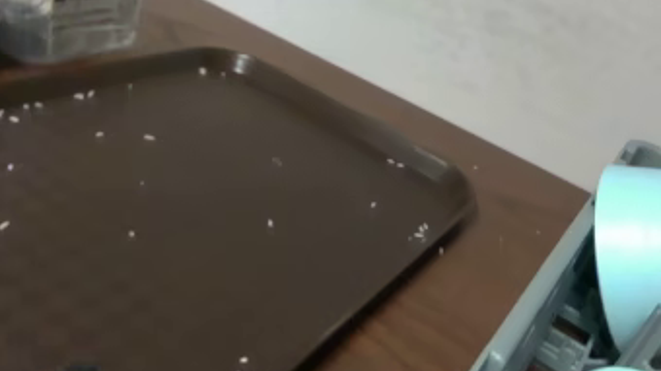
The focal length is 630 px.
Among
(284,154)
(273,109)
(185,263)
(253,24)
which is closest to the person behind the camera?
(185,263)

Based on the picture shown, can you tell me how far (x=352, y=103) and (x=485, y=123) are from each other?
13.6cm

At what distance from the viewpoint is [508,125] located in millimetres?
618

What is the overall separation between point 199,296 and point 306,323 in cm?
5.9

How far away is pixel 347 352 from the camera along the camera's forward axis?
1.125 feet

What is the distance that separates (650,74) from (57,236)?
0.482 m

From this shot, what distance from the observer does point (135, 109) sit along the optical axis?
498 mm

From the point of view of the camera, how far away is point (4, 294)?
1.049 ft

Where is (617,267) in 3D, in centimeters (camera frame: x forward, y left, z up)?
(31.5, -15.0, -4.3)

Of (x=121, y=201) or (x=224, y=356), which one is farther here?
(x=121, y=201)

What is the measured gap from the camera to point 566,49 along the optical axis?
22.23 inches

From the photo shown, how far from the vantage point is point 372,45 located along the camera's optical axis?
0.671m

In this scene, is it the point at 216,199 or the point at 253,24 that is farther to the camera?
the point at 253,24

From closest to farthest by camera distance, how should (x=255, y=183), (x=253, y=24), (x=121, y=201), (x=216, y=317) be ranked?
(x=216, y=317) < (x=121, y=201) < (x=255, y=183) < (x=253, y=24)

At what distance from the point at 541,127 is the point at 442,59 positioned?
122 millimetres

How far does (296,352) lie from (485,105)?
0.381 m

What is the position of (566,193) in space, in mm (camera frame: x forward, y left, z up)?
(580, -226, -7)

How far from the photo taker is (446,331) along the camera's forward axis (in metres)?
0.377

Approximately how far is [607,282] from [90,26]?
44.2 cm

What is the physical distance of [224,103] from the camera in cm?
54.7

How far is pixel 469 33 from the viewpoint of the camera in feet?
2.000

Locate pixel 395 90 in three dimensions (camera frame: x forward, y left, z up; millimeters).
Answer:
(673, -71, 102)
